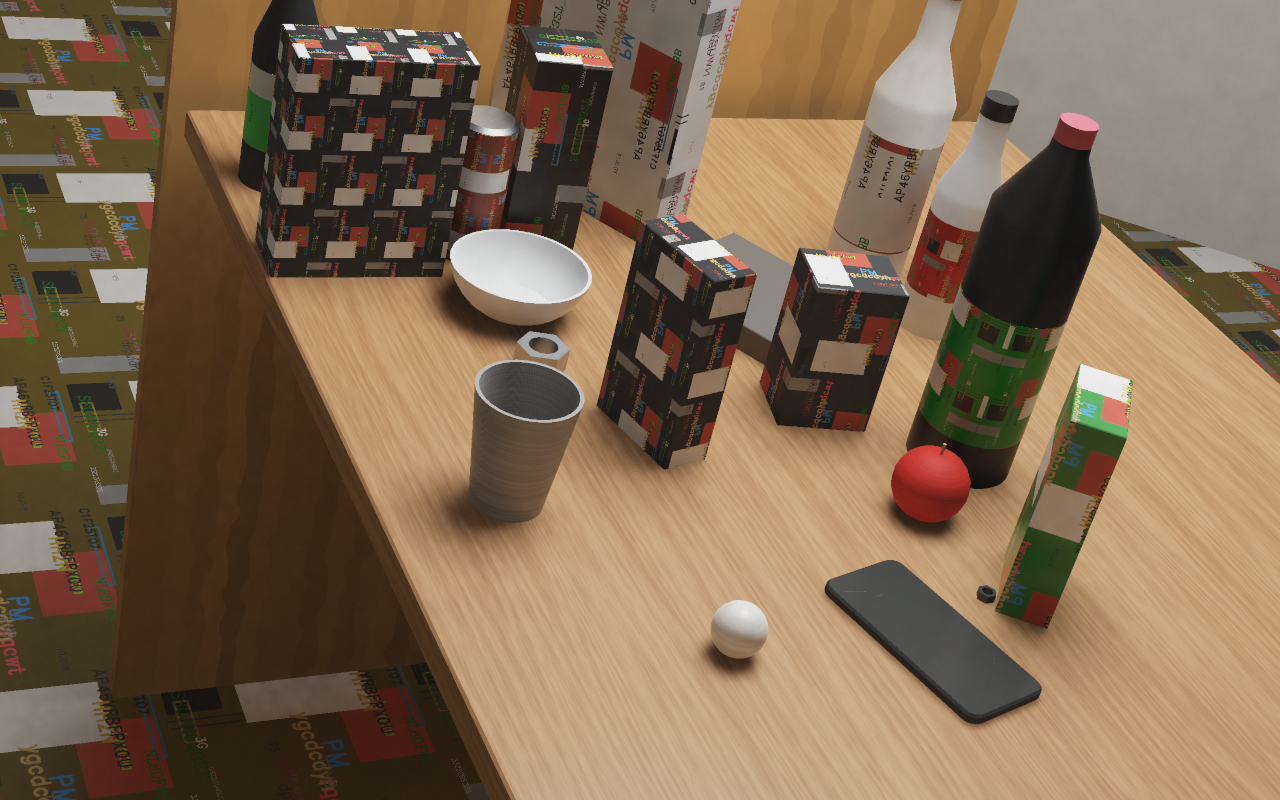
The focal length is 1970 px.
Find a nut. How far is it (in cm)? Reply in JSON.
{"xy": [542, 350], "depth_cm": 162.4}
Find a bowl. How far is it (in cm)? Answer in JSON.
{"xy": [519, 275], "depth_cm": 171.5}
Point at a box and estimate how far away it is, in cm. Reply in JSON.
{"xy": [554, 129], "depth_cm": 168.3}
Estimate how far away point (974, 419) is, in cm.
156.8
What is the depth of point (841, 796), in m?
1.26
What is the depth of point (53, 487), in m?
2.60
